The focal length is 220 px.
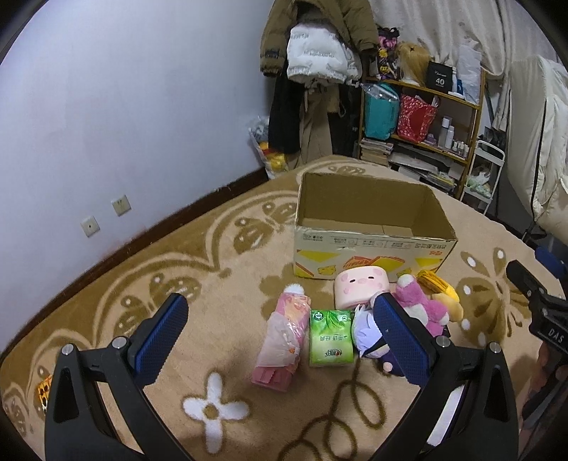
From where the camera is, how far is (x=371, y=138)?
1.128 m

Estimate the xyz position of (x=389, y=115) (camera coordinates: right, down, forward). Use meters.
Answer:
(0.582, -0.629, 0.957)

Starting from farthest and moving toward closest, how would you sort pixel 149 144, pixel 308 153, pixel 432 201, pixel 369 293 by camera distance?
pixel 308 153, pixel 149 144, pixel 432 201, pixel 369 293

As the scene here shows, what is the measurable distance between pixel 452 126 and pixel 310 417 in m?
1.408

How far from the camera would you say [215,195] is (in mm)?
1324

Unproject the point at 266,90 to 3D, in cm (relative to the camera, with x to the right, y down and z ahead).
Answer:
(-9.8, -92.5, 122.2)

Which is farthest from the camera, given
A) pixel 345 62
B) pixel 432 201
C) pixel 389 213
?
pixel 345 62

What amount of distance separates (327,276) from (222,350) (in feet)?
0.630

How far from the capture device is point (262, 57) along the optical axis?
2.730 ft

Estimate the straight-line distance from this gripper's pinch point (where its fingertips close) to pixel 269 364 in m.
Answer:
0.149

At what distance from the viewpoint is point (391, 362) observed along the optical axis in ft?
0.686

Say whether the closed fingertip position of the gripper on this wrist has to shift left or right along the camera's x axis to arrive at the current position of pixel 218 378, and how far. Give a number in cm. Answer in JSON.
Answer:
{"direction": "left", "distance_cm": 8.0}

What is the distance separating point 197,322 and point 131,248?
39.88 inches

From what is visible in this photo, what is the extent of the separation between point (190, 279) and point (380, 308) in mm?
335

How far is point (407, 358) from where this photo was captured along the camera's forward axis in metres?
0.066

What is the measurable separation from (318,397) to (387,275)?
0.690 feet

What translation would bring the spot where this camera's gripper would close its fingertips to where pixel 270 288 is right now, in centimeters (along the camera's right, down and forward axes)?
(-1.7, 5.2, 19.8)

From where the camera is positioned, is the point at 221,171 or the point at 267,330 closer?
the point at 267,330

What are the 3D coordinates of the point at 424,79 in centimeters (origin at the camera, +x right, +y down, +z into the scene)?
(77.4, -82.3, 77.0)

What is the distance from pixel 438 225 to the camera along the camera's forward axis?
0.301 metres

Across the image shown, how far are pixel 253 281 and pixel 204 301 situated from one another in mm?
85

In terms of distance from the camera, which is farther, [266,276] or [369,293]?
[266,276]

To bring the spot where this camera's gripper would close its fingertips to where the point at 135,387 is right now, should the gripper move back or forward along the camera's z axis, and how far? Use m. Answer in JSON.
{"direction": "back", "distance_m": 0.089}

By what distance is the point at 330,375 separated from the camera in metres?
0.227

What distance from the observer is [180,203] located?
1173mm

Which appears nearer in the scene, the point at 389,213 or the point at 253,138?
the point at 389,213

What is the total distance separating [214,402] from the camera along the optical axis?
0.199 metres
